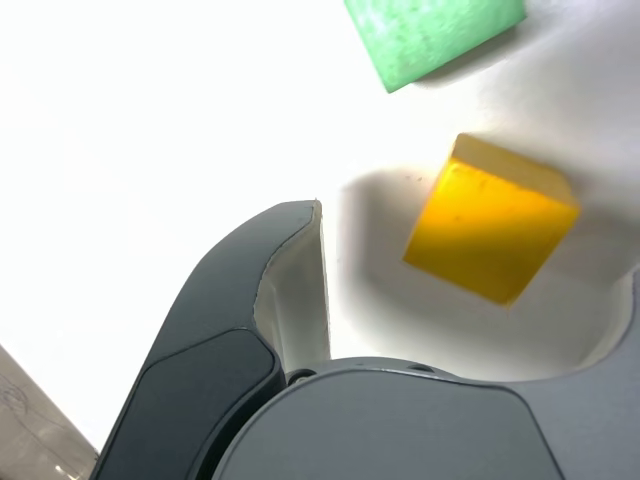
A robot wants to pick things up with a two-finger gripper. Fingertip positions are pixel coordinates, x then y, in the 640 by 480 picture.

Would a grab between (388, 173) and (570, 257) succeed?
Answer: Yes

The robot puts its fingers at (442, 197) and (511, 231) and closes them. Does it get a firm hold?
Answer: No

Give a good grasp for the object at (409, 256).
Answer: [[391, 212], [593, 188]]

